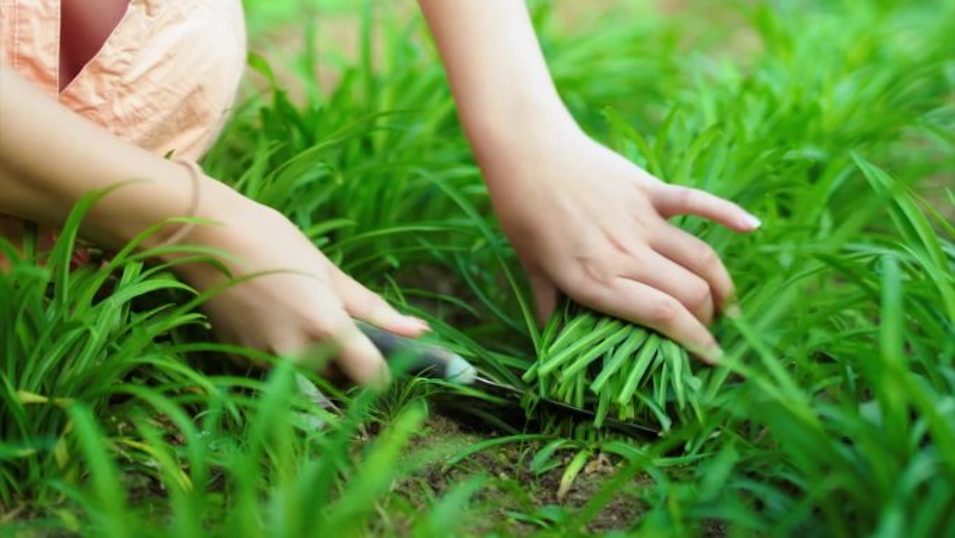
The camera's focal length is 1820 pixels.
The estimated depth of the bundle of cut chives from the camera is 119 centimeters.
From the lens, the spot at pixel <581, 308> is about 124 centimeters away.
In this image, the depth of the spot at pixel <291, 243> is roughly 114 centimeters.
